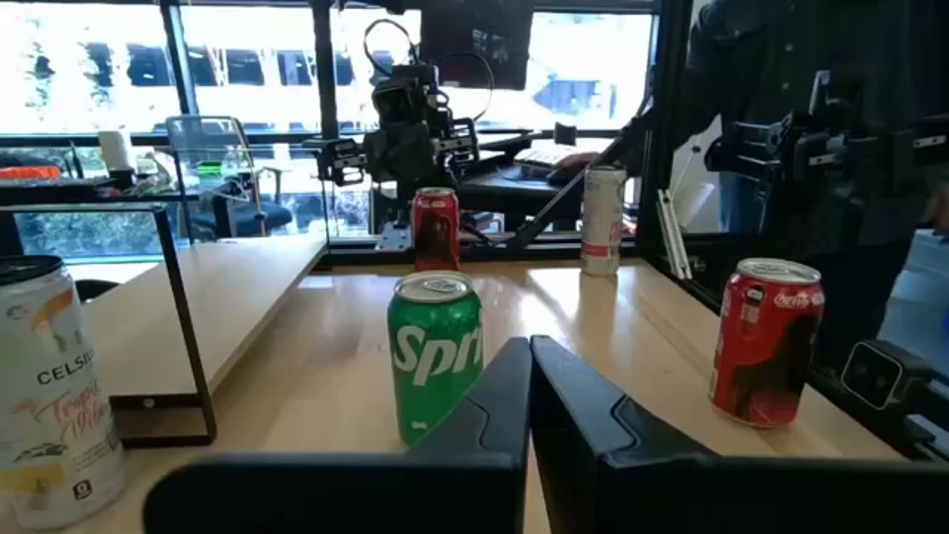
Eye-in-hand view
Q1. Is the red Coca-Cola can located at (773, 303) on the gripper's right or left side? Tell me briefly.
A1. Right, that's it.

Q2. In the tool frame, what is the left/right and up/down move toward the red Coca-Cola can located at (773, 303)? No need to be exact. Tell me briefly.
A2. You'd move 20 centimetres to the right and 8 centimetres down.

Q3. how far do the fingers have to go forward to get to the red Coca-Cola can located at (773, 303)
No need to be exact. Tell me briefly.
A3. Approximately 22 centimetres.

